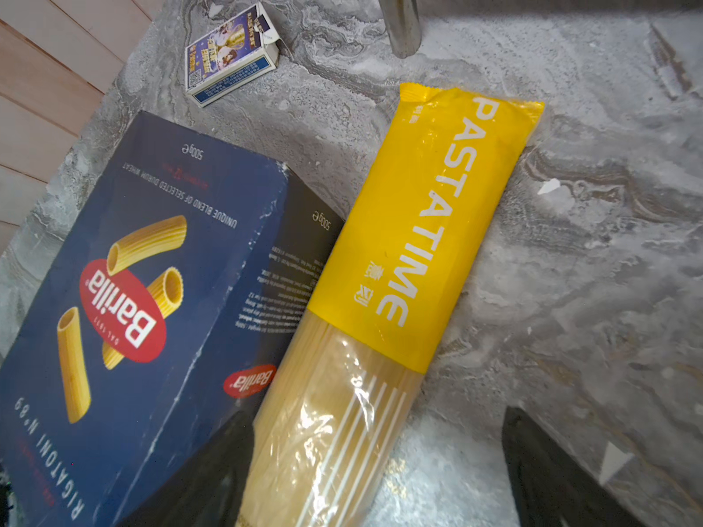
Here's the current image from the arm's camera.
Prompt: Swinging the camera left or right: which one points it more away from the rigatoni box located at (123, 297)?
Response: Right

Prompt: Rotate the picture 90 degrees clockwise: which edge, bottom or top, is the rigatoni box located at (123, 297) now closer to?
Response: Top

